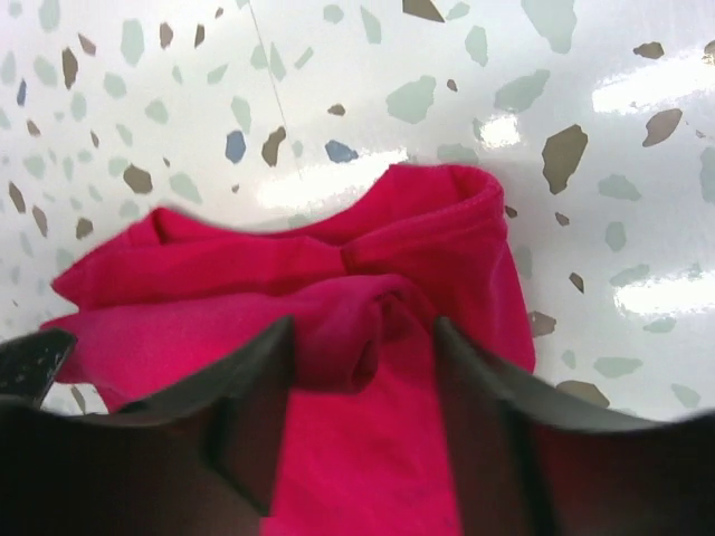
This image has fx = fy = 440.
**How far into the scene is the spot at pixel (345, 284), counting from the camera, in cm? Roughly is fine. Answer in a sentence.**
The z-distance from the camera to the spot at pixel (345, 284) is 16 centimetres.

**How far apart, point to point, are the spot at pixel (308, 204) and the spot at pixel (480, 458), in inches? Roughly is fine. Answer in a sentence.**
The distance separating the spot at pixel (308, 204) and the spot at pixel (480, 458) is roughly 6 inches.

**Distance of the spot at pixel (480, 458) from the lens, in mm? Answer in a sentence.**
The camera is separated from the spot at pixel (480, 458) by 83 millimetres.

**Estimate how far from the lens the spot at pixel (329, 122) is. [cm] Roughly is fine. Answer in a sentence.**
The depth of the spot at pixel (329, 122) is 19 centimetres.

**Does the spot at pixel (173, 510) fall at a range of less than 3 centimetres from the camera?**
No

